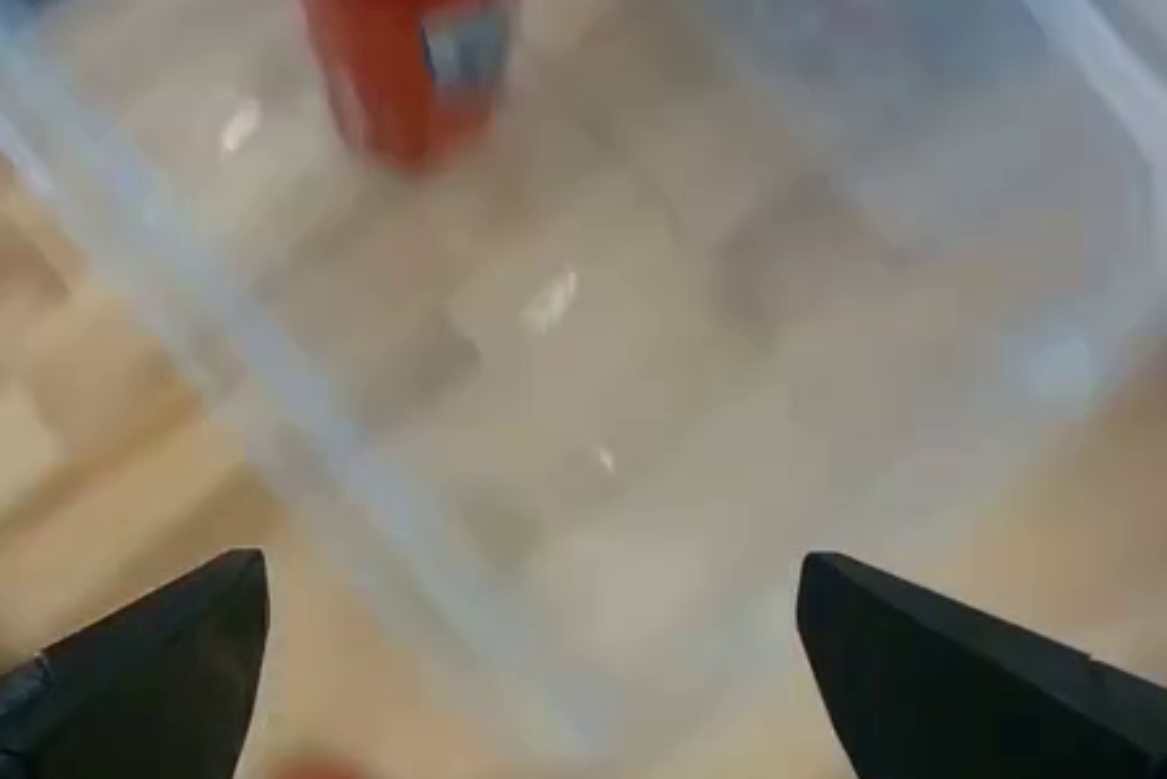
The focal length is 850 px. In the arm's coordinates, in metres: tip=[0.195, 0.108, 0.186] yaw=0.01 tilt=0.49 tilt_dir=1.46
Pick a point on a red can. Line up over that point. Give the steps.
Red can: pixel (410, 14)
Going straight down, the gripper lands at: (458, 570)
Offset right in the image ≈ -0.018 m
Offset up in the image ≈ 0.146 m
Image right, in the arm's axes = (cos(yaw), sin(yaw)) = (cos(0.01), sin(0.01)) = (1.000, 0.010)
Image up, in the arm's axes = (-sin(yaw), cos(yaw)) = (-0.010, 1.000)
Move = offset right × image right + offset up × image up = -0.018 × (1.000, 0.010) + 0.146 × (-0.010, 1.000) = (-0.019, 0.146) m
Goal = tip + move = (0.195, 0.108) + (-0.019, 0.146) = (0.176, 0.254) m
Distance to move = √((-0.019)² + 0.146²) = 0.147 m
Lined up before moving (within 0.02 m)? 0.147 ≥ 0.02, so no
